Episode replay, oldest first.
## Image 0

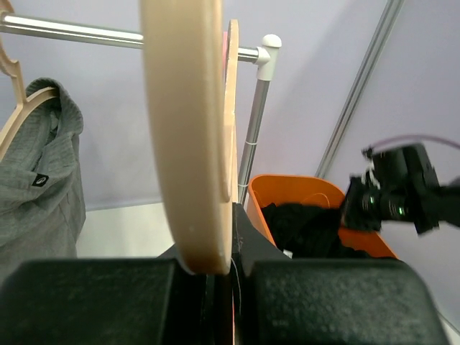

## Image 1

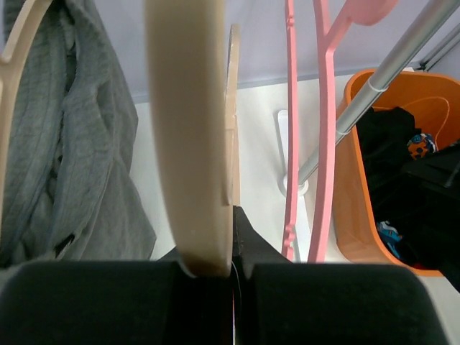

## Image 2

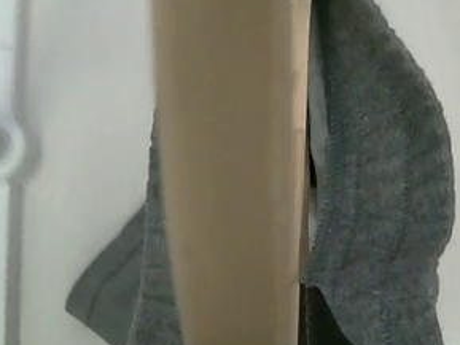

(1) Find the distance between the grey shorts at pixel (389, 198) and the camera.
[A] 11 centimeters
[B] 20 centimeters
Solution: B
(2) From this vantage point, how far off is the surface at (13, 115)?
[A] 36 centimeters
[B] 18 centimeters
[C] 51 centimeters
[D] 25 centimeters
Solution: C
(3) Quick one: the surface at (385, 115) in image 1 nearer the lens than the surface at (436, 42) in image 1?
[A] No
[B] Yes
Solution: B
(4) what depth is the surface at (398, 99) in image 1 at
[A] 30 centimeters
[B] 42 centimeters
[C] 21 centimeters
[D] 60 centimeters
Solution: D
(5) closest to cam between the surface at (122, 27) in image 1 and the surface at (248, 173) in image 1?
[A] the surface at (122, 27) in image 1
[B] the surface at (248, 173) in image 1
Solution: A
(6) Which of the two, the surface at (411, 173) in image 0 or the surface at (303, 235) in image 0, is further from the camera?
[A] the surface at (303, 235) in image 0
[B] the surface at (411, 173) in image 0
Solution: A
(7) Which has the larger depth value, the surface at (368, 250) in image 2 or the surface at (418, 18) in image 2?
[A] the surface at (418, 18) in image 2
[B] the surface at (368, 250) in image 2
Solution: A
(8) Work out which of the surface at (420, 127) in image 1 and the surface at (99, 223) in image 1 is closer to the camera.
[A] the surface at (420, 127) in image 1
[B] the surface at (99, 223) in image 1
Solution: B
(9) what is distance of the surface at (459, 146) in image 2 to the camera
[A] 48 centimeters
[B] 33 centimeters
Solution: A
